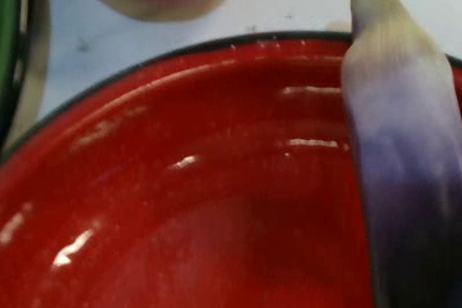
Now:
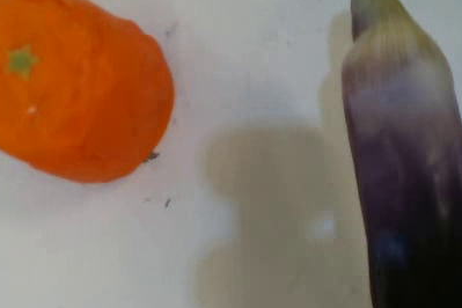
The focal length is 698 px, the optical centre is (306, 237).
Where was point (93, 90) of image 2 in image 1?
out of view
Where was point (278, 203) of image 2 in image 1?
out of view
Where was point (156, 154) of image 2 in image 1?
out of view
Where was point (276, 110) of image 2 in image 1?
out of view
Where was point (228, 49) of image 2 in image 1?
out of view
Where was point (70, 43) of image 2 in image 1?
out of view
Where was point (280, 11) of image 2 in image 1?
out of view
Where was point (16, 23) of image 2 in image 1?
out of view
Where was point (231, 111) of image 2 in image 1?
out of view
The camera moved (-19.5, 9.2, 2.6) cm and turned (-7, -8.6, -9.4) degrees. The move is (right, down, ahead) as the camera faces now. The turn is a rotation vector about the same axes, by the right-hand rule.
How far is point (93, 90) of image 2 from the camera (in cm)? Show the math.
Same point in image 1: out of view, so can't triangulate
Depth: about 20.8 cm
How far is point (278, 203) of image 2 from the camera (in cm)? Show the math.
Same point in image 1: out of view, so can't triangulate
Depth: about 24.8 cm
